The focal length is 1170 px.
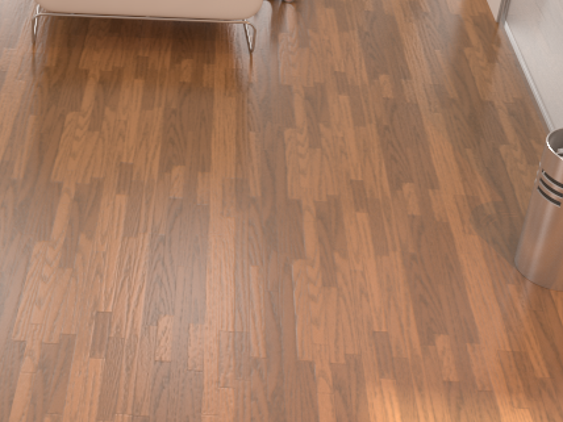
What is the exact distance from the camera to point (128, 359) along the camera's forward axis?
320cm

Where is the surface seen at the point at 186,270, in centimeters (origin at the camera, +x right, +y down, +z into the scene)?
(-29, 18, 355)

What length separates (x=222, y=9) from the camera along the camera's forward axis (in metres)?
4.60

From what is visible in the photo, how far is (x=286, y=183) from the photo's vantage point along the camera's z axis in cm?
401

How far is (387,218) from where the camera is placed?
3.90 m

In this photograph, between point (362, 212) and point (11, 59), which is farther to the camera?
point (11, 59)

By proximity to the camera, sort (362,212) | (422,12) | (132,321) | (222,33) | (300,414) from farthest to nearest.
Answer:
1. (422,12)
2. (222,33)
3. (362,212)
4. (132,321)
5. (300,414)

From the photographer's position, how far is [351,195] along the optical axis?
13.1 ft

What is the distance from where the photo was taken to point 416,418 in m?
3.14

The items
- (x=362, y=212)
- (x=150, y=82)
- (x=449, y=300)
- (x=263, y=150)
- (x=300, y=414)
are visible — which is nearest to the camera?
(x=300, y=414)

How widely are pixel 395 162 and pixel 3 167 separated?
1380 millimetres

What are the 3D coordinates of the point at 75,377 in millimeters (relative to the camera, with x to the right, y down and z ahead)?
(-551, 446, 3115)

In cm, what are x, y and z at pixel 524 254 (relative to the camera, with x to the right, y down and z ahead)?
(76, 13, 370)

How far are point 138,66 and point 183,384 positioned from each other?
1803mm

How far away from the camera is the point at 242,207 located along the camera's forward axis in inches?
152

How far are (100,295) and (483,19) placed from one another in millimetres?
2632

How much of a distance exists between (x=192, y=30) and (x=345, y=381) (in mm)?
2143

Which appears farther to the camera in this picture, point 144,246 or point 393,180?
point 393,180

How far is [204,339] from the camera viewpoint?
3.30 meters

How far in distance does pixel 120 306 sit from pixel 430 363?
90 centimetres

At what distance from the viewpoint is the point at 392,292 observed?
358 centimetres

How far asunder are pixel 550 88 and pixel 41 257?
211cm
